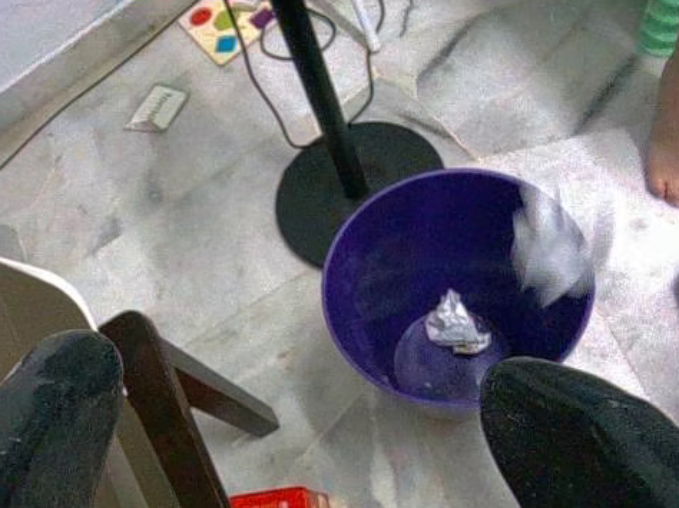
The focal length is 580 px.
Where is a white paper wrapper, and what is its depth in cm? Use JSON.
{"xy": [450, 324], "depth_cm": 82.9}
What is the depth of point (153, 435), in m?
0.497
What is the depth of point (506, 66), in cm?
99.2
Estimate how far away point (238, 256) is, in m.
1.030
